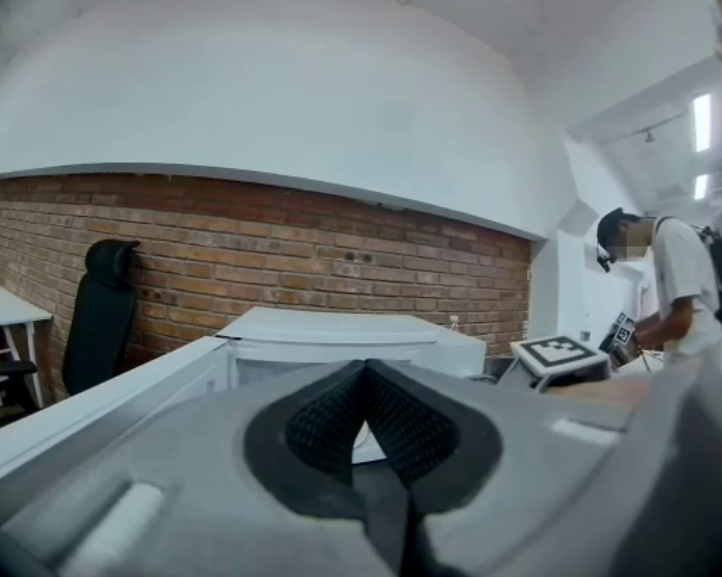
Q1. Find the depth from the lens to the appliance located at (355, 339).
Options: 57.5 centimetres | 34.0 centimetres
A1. 34.0 centimetres

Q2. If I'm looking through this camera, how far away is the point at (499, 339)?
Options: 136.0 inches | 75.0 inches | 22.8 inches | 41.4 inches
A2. 41.4 inches

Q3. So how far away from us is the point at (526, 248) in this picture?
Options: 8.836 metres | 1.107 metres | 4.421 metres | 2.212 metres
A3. 1.107 metres

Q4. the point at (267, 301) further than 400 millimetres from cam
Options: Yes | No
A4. Yes

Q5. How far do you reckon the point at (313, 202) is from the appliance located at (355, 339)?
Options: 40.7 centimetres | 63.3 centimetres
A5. 63.3 centimetres

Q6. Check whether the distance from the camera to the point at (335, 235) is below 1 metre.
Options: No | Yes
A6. Yes

